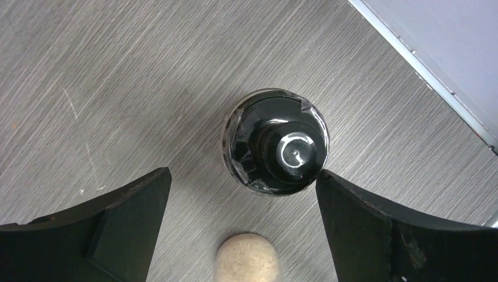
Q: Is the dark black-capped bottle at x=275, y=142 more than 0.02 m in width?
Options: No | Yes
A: Yes
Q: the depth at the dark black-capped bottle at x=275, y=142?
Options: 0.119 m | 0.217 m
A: 0.119 m
